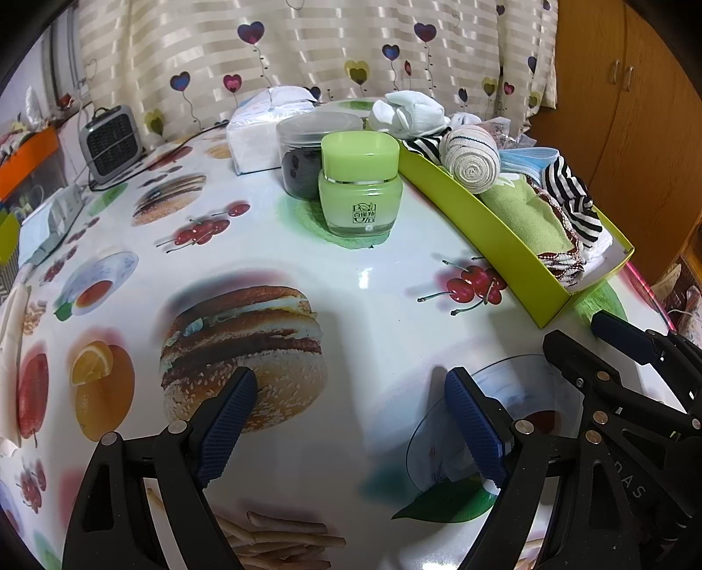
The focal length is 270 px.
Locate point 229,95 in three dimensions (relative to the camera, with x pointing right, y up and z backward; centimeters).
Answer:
(-26.6, 44.6, -42.7)

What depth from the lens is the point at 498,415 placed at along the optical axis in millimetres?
72

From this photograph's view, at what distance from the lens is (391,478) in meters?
0.091

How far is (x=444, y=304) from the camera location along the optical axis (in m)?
0.145

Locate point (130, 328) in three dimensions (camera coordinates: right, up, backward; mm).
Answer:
(-143, -20, -132)

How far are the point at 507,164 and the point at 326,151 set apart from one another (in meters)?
0.177

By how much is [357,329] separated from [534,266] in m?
0.104

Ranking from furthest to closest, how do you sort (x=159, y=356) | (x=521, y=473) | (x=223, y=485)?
(x=159, y=356)
(x=223, y=485)
(x=521, y=473)

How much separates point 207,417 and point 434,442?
9.0 centimetres

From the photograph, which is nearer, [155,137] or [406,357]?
[406,357]

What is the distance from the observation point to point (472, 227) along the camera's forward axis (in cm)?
16.7

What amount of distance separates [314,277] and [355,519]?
128mm

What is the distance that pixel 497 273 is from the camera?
15.9cm

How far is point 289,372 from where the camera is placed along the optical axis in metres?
0.121

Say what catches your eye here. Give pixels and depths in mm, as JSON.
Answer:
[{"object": "glossy fruit-and-food patterned counter", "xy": [377, 272], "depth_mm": 159}]

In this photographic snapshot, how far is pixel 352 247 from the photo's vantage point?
172mm

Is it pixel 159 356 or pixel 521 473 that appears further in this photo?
pixel 159 356

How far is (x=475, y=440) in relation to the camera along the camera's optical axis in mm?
75
